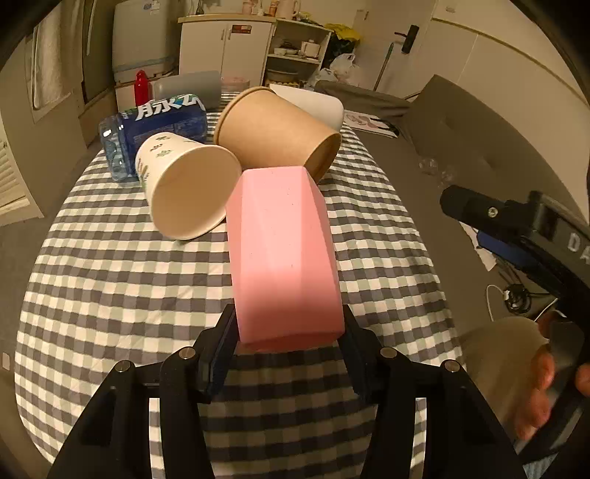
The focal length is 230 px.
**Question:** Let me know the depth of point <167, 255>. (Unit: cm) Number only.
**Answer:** 15.1

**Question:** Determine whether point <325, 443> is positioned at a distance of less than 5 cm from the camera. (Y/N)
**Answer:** N

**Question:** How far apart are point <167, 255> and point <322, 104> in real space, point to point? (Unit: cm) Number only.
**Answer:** 24.9

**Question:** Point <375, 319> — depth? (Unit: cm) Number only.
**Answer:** 15.3

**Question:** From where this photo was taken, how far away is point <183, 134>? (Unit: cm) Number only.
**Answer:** 18.4

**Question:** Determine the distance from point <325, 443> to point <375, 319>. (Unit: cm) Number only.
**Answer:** 9.5

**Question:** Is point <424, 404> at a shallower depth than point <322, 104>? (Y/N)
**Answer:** Y

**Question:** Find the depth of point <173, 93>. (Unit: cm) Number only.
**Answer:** 23.9

